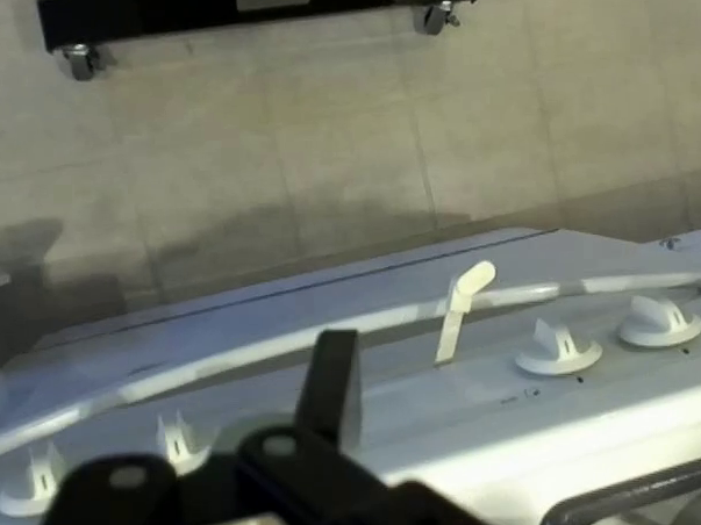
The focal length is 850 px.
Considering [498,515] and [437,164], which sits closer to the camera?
[498,515]

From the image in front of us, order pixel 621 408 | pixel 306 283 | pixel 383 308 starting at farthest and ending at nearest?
pixel 306 283 > pixel 383 308 > pixel 621 408

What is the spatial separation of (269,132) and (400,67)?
0.239 m

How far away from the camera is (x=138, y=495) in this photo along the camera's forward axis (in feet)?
0.350

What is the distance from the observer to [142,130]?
135.5 cm

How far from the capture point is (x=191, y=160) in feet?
4.483

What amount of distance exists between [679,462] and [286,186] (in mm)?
966

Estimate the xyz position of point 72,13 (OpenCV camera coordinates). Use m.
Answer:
(-0.399, -0.361, 1.274)

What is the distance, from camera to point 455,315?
59.2 centimetres

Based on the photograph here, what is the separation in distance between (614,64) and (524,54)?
0.162 m

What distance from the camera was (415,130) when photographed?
4.596ft

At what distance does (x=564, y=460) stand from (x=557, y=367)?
0.218 feet

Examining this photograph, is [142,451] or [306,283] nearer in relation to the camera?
[142,451]

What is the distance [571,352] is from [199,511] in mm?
453

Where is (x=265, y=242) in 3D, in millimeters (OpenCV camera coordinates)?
(-134, -33, 1389)

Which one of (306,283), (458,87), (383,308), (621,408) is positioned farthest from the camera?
(458,87)

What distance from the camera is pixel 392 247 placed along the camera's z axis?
141.2cm

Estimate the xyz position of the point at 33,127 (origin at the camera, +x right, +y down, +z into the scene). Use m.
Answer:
(-0.475, -0.205, 1.336)

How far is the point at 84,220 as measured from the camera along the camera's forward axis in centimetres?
135.5

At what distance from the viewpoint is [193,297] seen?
1.382m

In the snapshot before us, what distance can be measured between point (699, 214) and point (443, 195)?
46.8cm

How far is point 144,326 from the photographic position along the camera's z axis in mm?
1156

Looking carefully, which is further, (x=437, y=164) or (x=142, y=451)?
(x=437, y=164)
